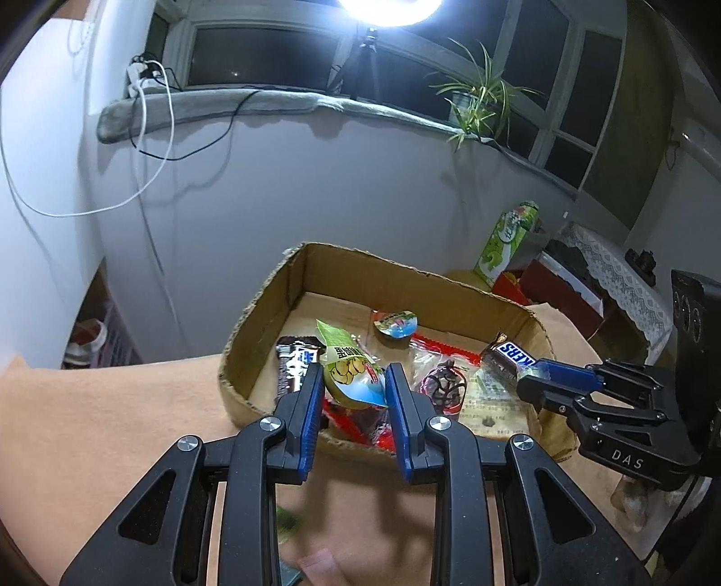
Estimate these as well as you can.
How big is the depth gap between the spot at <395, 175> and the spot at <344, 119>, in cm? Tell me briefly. Around 12.4 cm deeper.
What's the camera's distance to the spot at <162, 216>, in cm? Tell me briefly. Looks like 43.9 cm.
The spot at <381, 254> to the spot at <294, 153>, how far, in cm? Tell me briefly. Close to 35.5 cm.
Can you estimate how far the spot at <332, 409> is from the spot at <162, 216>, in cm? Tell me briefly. I get 52.1 cm.
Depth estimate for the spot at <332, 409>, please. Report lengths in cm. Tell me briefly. Close to 16.0 cm.
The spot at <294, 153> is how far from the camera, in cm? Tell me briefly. I'd estimate 46.7 cm.
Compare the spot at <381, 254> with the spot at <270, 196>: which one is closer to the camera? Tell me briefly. The spot at <270, 196> is nearer.
